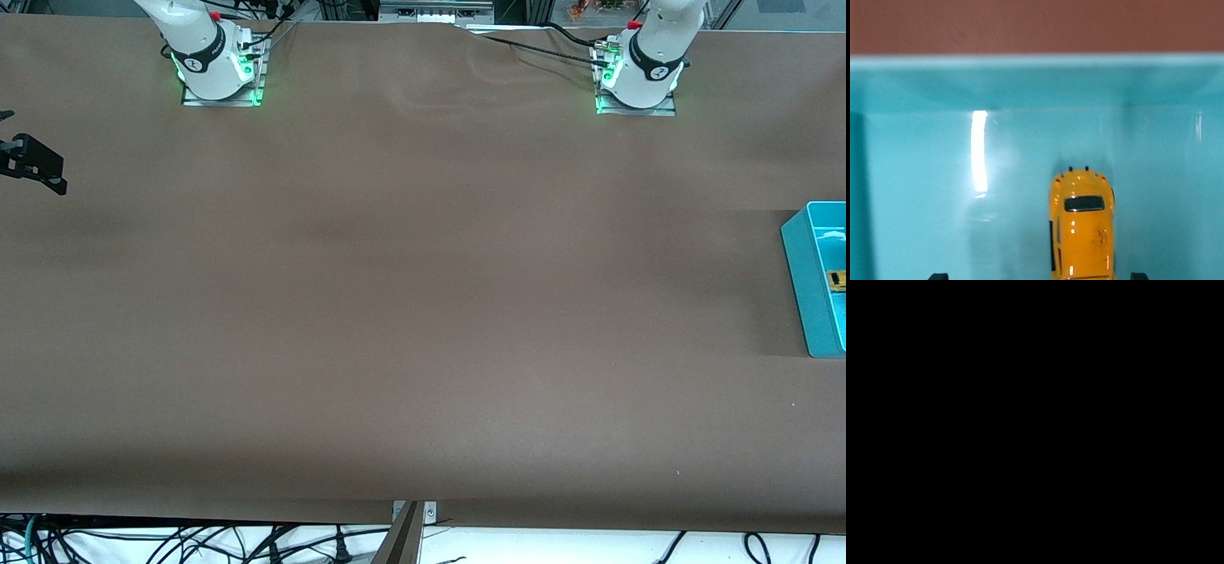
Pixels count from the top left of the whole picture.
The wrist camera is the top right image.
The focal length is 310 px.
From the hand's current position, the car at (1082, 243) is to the right.
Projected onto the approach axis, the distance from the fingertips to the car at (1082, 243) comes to 1 inch.
